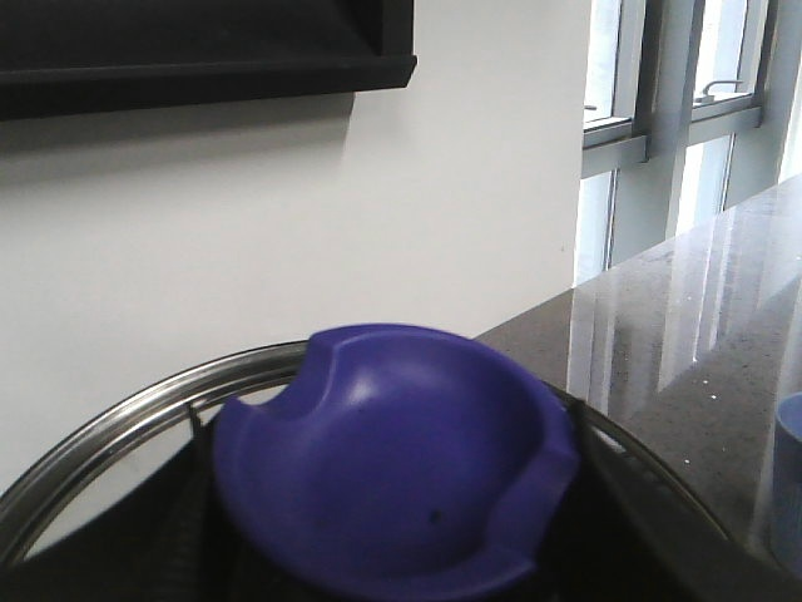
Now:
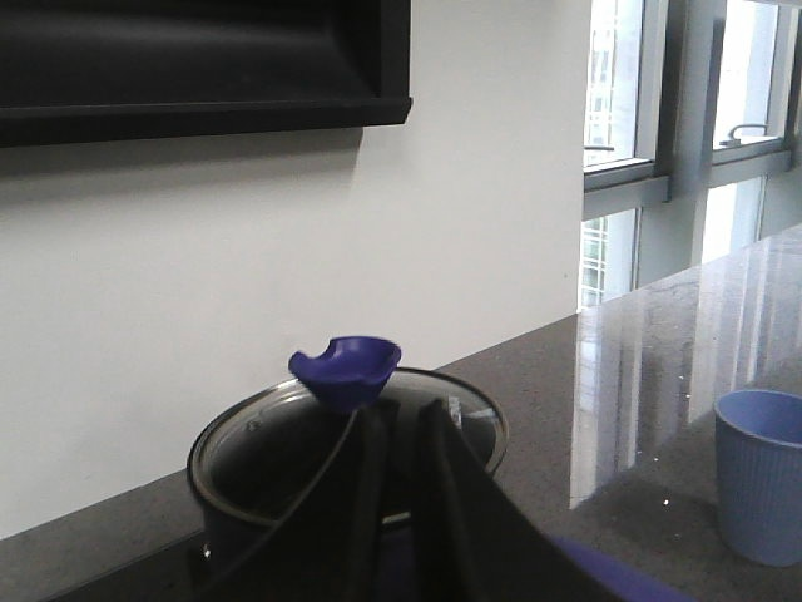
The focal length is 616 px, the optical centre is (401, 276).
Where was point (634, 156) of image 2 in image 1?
[612, 115]
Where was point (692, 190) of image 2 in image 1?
[670, 149]
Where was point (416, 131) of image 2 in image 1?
[413, 94]
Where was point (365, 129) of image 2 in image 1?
[357, 95]
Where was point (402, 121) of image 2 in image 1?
[405, 83]
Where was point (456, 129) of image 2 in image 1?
[456, 92]
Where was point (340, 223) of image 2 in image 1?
[331, 203]
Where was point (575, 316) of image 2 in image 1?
[571, 292]
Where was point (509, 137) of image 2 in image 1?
[510, 100]
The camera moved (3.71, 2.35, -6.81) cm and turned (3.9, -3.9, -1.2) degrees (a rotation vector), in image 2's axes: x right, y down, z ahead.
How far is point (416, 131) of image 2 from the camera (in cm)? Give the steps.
Match in image 1: (413, 94)
Lens distortion: small
Without the rotation = (413, 94) rotated by (-3.9, 3.9, 1.2) degrees = (458, 139)
Parallax in x = 458 - 416 = 42 px
Pixels from centre = 458 - 401 = 57 px
Depth = (focal length × move right - pixels from centre × move ahead) / parallax = (616 × 3.71 - 57 × (-6.81)) / 42 = (2285.36 - (-388.17)) / 42 = 2673.53 / 42 = 63.7 cm
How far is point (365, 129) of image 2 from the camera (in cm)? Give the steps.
Match in image 1: (357, 95)
Lens distortion: small
Without the rotation = (357, 95) rotated by (-3.9, 3.9, 1.2) degrees = (403, 140)
Parallax in x = 403 - 365 = 38 px
Pixels from centre = 403 - 401 = 2 px
Depth = (focal length × move right - pixels from centre × move ahead) / parallax = (616 × 3.71 - 2 × (-6.81)) / 38 = (2285.36 - (-13.62)) / 38 = 2298.98 / 38 = 60.5 cm
